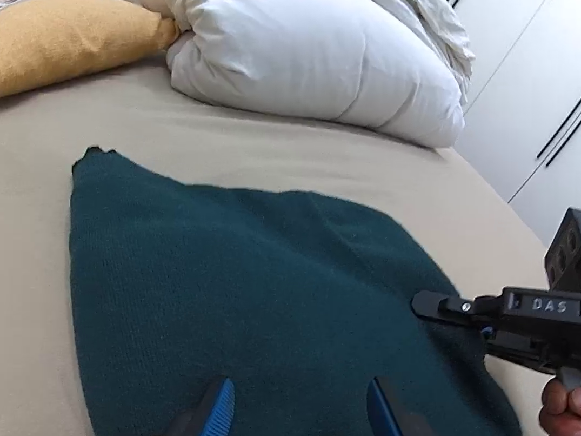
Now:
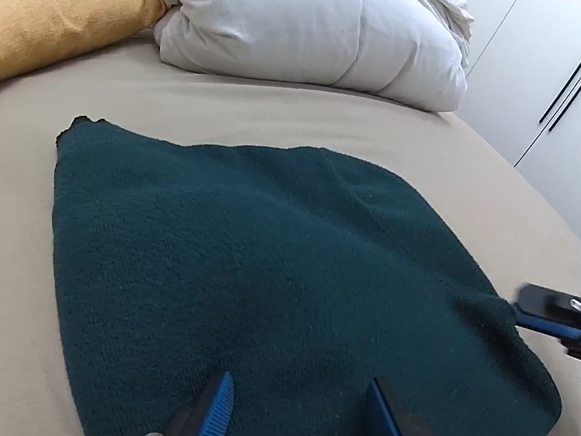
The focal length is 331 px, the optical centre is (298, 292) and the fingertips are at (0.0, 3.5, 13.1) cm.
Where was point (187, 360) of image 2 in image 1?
[188, 370]
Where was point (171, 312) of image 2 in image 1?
[174, 329]
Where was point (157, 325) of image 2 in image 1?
[161, 340]
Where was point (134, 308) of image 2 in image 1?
[141, 325]
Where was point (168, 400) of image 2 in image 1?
[170, 406]
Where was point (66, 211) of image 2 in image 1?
[81, 239]
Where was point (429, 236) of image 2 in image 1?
[408, 271]
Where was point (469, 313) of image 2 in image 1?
[440, 343]
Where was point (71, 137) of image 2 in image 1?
[84, 166]
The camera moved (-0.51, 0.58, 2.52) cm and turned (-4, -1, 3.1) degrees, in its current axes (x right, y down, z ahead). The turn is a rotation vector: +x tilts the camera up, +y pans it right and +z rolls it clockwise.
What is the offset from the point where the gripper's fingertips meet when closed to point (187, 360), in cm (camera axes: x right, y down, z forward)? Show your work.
Match in image 1: (188, 370)
Lens distortion: too large to triangulate
Depth ≈ 12.3 cm
Right of the camera ≈ -4.4 cm
Down from the camera ≈ 2.7 cm
From the fingertips = (right, down, depth) - fingertips = (-4.4, 2.7, 12.3) - (0.0, 3.5, 13.1) = (-4.4, -0.8, -0.8) cm
Between the fingers? maybe
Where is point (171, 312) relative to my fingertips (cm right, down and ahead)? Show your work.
Match in image 1: (174, 329)
Lens distortion: too large to triangulate
Depth ≈ 12.9 cm
Right of the camera ≈ -5.2 cm
Down from the camera ≈ 0.8 cm
From the fingertips = (right, down, depth) - fingertips = (-5.2, 0.8, 12.9) - (0.0, 3.5, 13.1) = (-5.2, -2.7, -0.2) cm
Between the fingers? no
